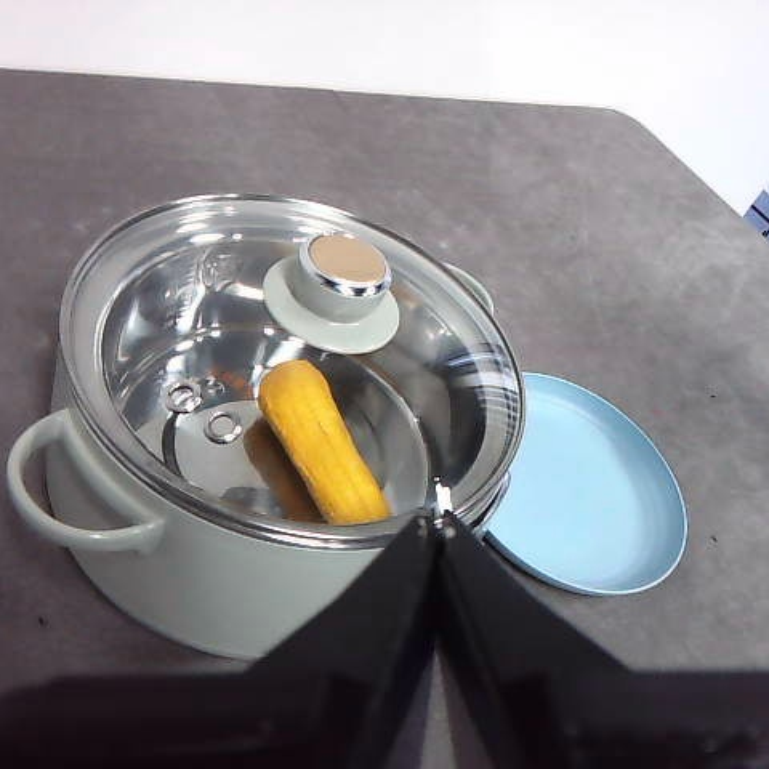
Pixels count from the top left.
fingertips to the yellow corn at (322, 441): 283 millimeters
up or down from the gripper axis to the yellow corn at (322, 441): down
